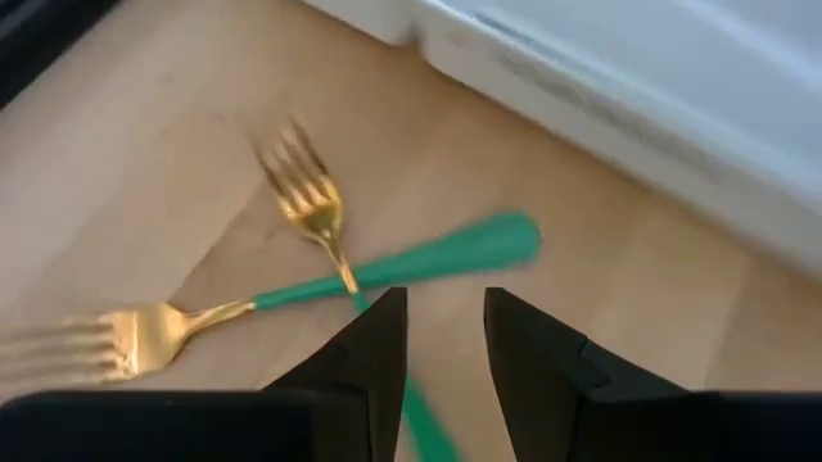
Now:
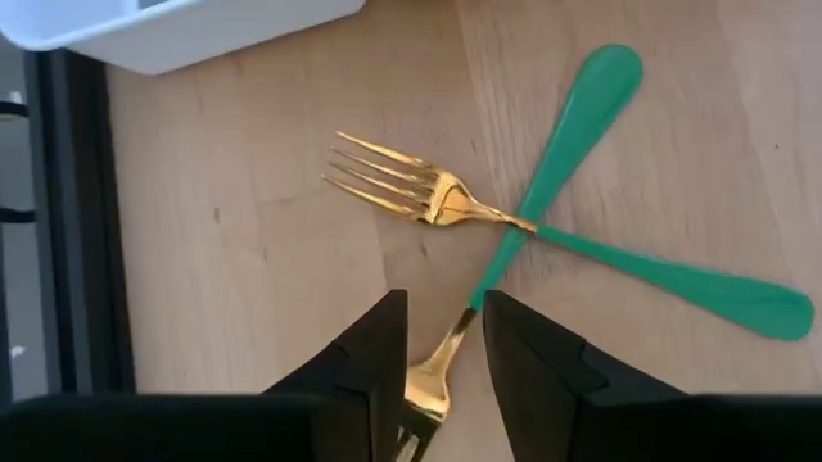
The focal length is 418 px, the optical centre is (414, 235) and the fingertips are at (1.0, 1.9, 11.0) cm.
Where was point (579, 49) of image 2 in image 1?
[503, 206]
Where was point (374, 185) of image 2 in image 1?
[277, 156]
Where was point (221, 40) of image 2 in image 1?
out of view
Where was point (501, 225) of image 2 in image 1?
[338, 268]
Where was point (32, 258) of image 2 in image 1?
out of view
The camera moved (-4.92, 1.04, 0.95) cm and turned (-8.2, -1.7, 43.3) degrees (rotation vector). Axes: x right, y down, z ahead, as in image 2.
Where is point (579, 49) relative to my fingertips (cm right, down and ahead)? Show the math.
Same point in image 1: (503, 206)
Lens distortion: small
Corrected for the turn = (503, 206) rotated by (8.2, 1.7, -43.3) degrees = (450, 90)
Shift in x = 450 - 579 = -129 px
Pixels from centre = 450 - 414 = 36 px
Depth = (focal length × move right - pixels from centre × move ahead) / shift = (418 × (-4.92) - 36 × 0.95) / (-129) = (-2056.56 - 34.2) / (-129) = -2090.76 / (-129) = 16.2 cm
Right of the camera = (x - centre x) × depth / focal length = (579 - 414) × 16.2 / 418 = 6.4 cm
Down from the camera = (y - centre y) × depth / focal length = (49 - 235) × 16.2 / 418 = -7.2 cm
Offset = (right, down, depth) - fingertips = (6.4, -7.2, 16.2) - (1.0, 1.9, 11.0) = (5.4, -9.1, 5.2) cm
Would closing now pinch that exact spot? no
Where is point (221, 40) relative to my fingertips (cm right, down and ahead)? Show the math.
Same point in image 1: out of view, so can't triangulate
Estimated depth ≈ 16.2 cm
Right of the camera = (x - centre x) × depth / focal length = (221 - 414) × 16.2 / 418 = -7.5 cm
Down from the camera = (y - centre y) × depth / focal length = (40 - 235) × 16.2 / 418 = -7.6 cm
Offset = (right, down, depth) - fingertips = (-7.5, -7.6, 16.2) - (1.0, 1.9, 11.0) = (-8.5, -9.5, 5.2) cm
Would closing now pinch that exact spot? no
